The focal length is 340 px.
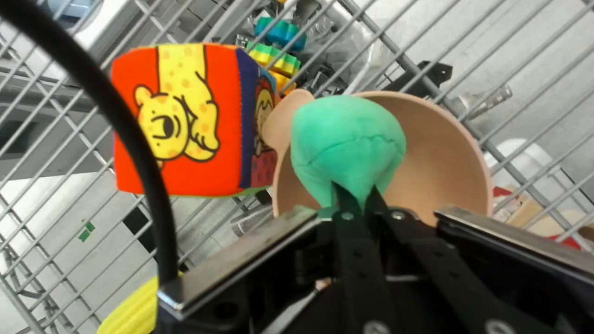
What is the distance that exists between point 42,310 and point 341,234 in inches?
14.27

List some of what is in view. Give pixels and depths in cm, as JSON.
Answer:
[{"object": "yellow toy", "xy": [132, 309], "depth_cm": 25.3}, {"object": "green ball", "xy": [348, 130], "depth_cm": 15.2}]

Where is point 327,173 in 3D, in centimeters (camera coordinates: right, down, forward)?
(1.4, 0.2, 15.5)

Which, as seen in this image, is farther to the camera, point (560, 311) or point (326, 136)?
point (326, 136)

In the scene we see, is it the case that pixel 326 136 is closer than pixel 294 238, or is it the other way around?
pixel 294 238

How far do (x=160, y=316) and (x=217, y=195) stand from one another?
100mm

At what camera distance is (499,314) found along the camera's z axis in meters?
0.073

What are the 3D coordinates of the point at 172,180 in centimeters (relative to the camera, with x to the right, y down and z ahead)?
(-6.7, 0.7, 18.1)

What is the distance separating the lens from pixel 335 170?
0.499 ft

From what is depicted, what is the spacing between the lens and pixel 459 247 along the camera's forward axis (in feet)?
0.378

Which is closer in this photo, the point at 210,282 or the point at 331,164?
the point at 210,282

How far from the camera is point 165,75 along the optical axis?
0.586 feet

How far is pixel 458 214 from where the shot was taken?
5.02 inches

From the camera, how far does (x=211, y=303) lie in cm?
8.7

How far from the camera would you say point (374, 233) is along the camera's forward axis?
0.139 meters

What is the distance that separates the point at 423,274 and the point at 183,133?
13.6 cm

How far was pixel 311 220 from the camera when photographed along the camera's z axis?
0.124 meters

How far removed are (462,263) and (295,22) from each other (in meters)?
0.661
